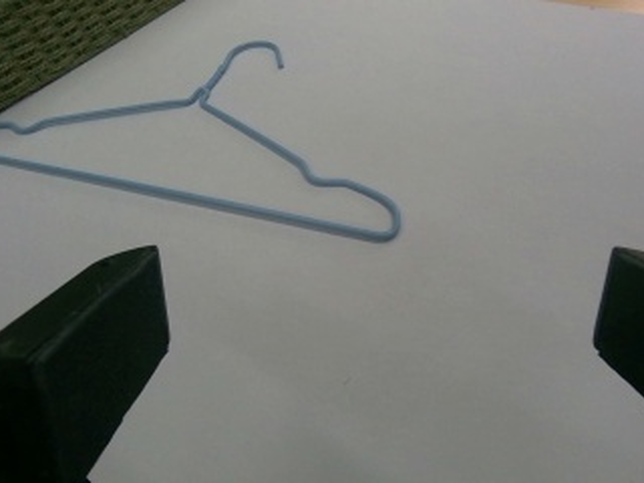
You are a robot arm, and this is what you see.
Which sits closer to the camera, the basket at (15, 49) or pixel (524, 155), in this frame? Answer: pixel (524, 155)
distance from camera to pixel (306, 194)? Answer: 29.2 cm
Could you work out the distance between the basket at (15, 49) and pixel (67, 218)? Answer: 20.2 cm
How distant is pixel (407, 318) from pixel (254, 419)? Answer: 9.0 cm
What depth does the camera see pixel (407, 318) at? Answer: 22.7 cm
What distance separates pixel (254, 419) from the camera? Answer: 20.6 cm
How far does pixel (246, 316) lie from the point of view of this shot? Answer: 24.1 cm
